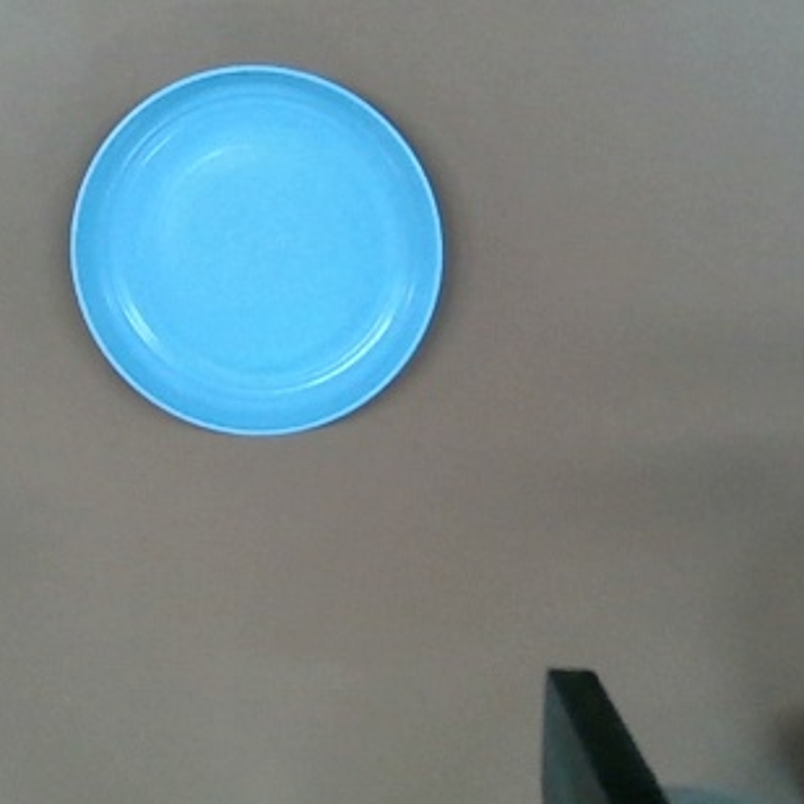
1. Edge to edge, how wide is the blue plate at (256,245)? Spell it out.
twenty centimetres
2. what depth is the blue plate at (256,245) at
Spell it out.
fifty-six centimetres
